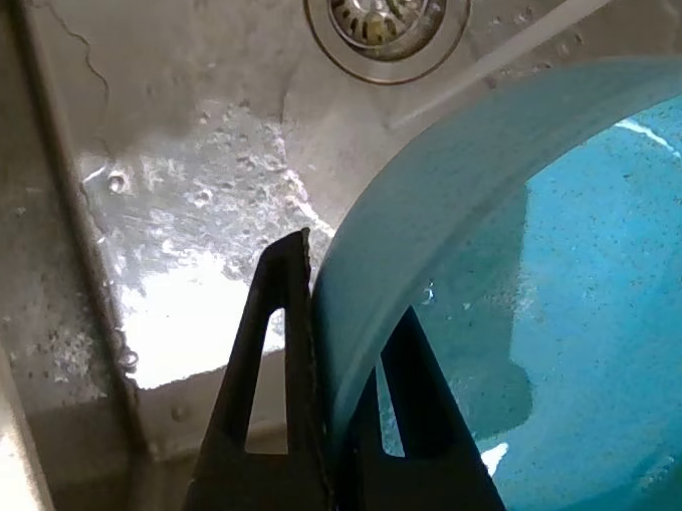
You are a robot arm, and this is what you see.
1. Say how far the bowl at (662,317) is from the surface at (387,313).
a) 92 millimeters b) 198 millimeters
a)
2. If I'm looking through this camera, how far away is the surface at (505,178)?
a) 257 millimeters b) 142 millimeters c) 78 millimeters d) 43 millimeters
c)
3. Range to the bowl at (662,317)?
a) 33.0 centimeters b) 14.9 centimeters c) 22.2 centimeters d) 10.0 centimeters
b)
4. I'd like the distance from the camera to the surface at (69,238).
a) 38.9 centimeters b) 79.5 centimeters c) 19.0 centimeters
a)
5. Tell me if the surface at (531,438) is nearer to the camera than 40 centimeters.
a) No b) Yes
b)
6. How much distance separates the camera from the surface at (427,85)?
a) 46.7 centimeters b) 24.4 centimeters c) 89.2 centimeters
a)
